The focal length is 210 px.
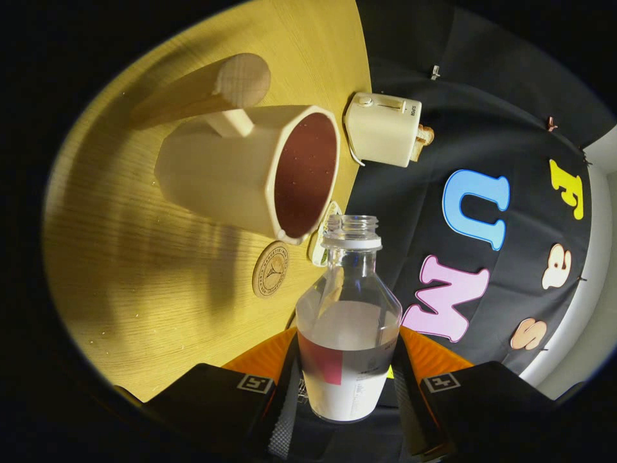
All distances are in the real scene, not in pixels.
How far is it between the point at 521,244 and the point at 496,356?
612mm

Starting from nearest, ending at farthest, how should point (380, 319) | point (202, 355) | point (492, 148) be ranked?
point (380, 319)
point (202, 355)
point (492, 148)

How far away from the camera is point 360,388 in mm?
91

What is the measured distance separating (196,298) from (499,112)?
1376 mm

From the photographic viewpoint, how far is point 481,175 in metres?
0.597

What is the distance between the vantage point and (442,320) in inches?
23.30

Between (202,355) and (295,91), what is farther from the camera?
(295,91)

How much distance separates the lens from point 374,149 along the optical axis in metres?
0.451

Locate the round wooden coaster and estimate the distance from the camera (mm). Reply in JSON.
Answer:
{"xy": [270, 269], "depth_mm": 286}

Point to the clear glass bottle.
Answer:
[348,328]

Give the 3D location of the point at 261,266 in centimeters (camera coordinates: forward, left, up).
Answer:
(26.4, 6.2, -5.0)

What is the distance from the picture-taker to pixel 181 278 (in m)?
0.149

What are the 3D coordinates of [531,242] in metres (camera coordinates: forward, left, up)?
(0.495, -0.906, -0.041)

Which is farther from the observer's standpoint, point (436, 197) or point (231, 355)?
point (436, 197)

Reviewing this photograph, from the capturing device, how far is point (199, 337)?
16.8cm

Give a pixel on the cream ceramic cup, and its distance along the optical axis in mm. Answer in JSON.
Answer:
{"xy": [249, 170], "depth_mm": 62}

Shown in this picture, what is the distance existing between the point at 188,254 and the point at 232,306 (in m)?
0.101

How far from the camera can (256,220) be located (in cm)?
7.1

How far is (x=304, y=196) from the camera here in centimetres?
11.8

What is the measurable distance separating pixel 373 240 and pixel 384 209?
25.55 inches

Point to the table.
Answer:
[146,308]
